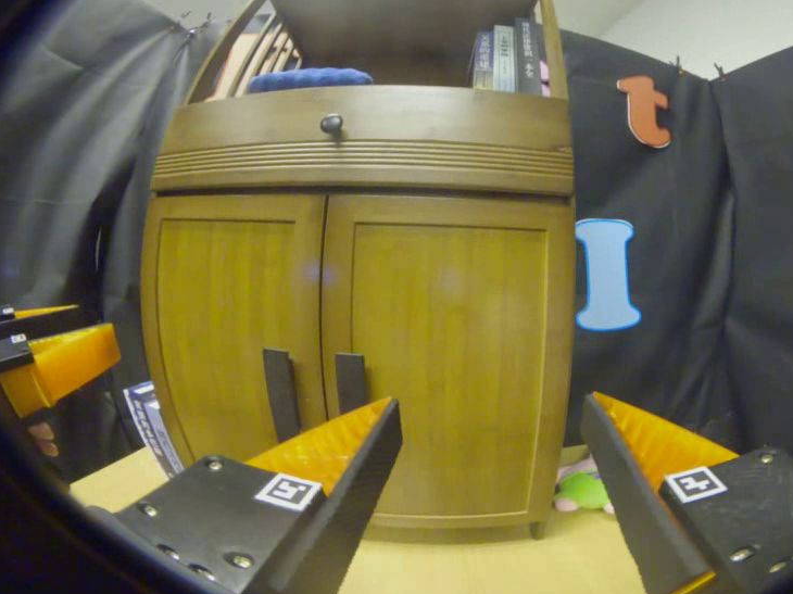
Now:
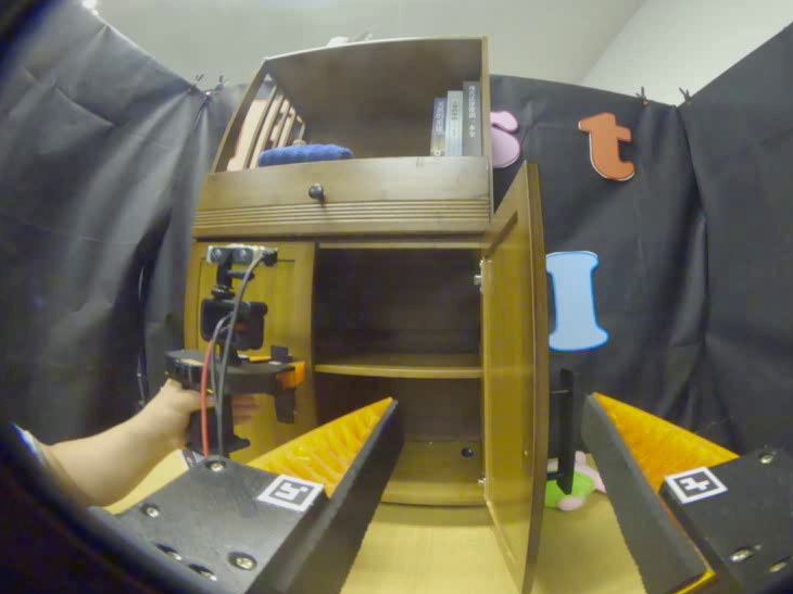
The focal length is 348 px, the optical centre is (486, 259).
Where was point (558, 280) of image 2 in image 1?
[591, 250]
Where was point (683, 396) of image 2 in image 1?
[698, 386]
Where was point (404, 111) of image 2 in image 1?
[425, 51]
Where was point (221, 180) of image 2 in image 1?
[193, 113]
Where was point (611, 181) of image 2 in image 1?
[647, 148]
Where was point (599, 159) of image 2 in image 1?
[636, 122]
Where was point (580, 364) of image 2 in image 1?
[609, 346]
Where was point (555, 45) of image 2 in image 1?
[572, 5]
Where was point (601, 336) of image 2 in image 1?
[633, 315]
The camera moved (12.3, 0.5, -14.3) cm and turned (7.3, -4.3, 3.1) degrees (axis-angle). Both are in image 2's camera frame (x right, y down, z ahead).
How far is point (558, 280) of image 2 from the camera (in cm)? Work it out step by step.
In image 1: (591, 250)
Lens distortion: small
With the camera's turn undone = (591, 250) rotated by (-7.3, 4.3, -3.1) degrees = (621, 288)
Shift in x = 621 - 558 = 63 px
Pixels from centre = 621 - 486 = 135 px
Depth = (focal length · move right - pixels from centre · move ahead) / shift = (348 · 12.3 - 135 · (-14.3)) / 63 = (4280.4 - (-1930.5)) / 63 = 6210.9 / 63 = 98.6 cm
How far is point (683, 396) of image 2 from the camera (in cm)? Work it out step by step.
In image 1: (698, 386)
Lens distortion: too large to triangulate
Estimated depth ≈ 92.9 cm
